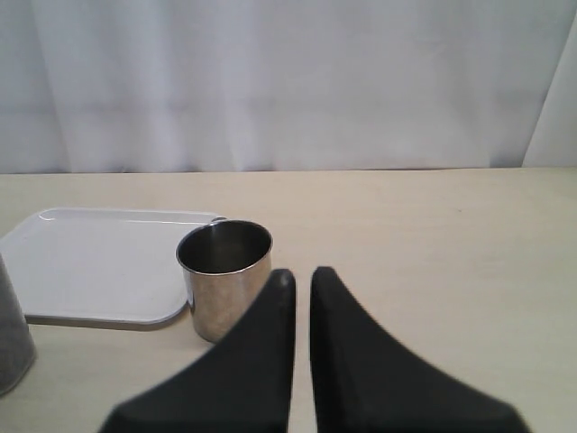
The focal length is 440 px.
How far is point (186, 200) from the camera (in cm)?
63.8
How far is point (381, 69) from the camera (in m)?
0.636
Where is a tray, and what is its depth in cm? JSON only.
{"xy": [101, 268], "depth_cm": 49.6}
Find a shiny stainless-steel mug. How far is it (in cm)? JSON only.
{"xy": [223, 256], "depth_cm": 43.0}
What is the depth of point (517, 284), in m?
0.451
